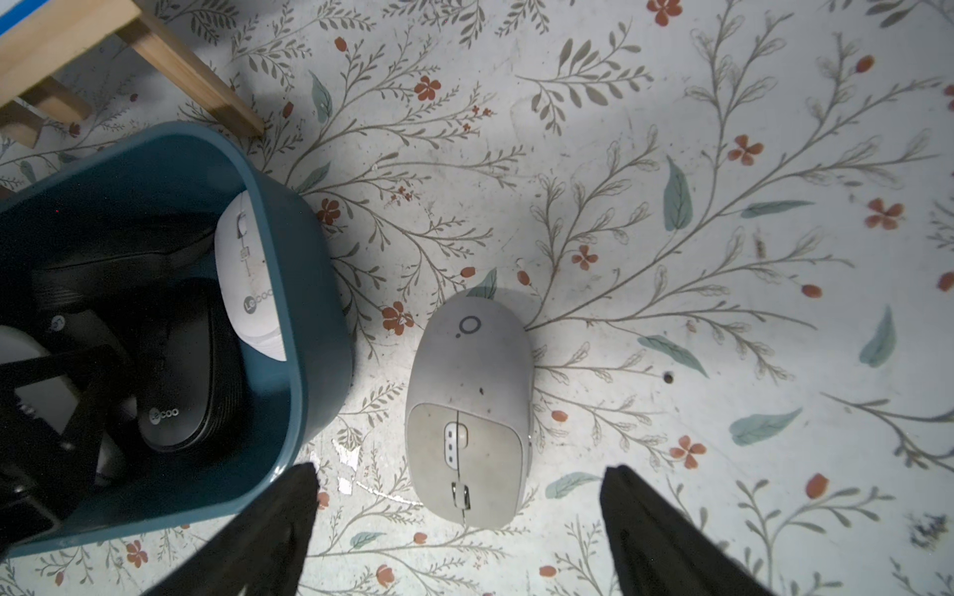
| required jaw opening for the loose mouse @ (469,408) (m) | 0.060 |
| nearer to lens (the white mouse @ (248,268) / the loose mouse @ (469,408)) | loose mouse |
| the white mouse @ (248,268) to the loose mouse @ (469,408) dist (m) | 0.137 |
